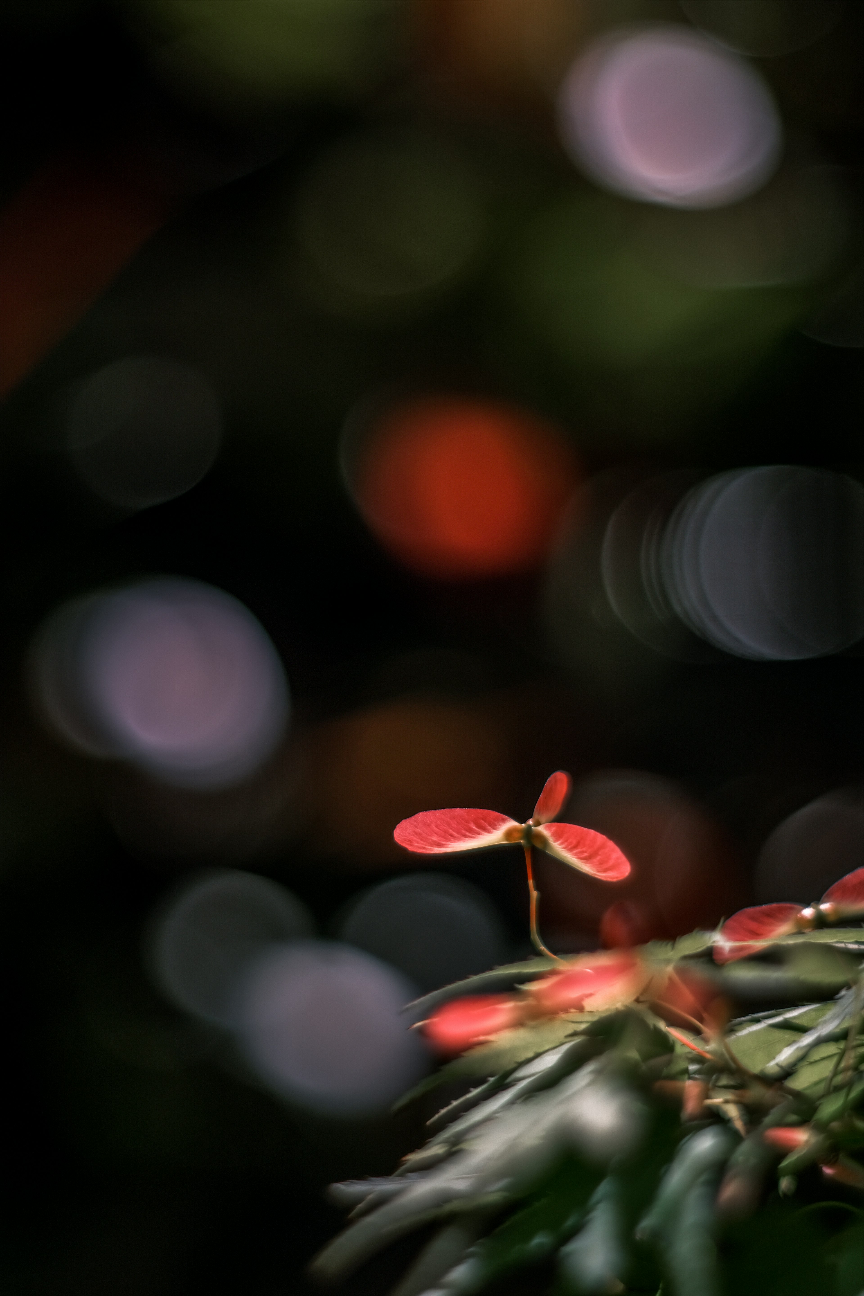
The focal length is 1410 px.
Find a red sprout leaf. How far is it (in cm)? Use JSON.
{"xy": [511, 832], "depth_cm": 16.1}
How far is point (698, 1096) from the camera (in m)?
0.14
